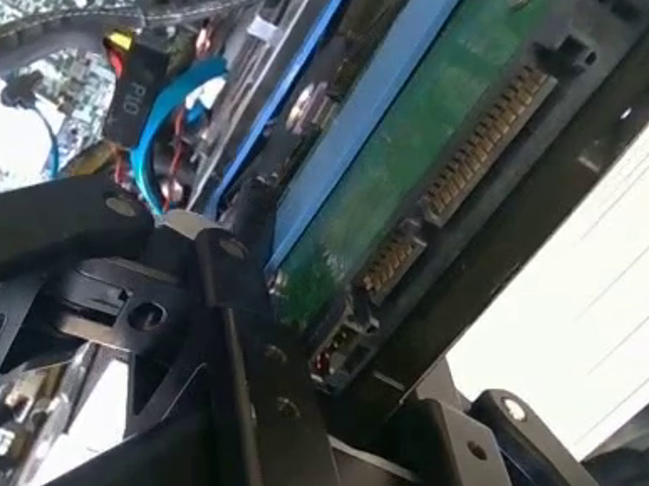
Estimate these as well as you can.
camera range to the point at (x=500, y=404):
4.7 in.
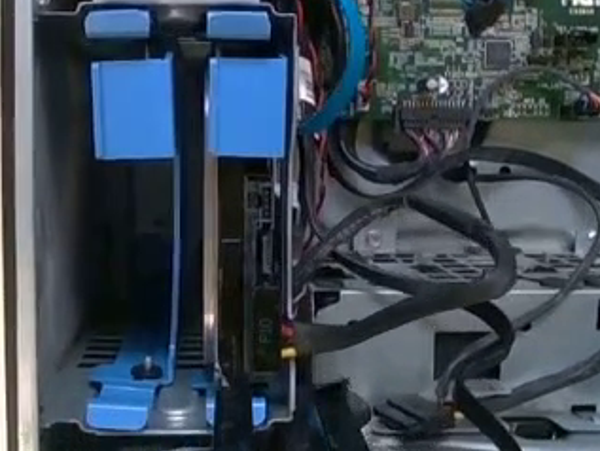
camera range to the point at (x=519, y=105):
13.7 in.
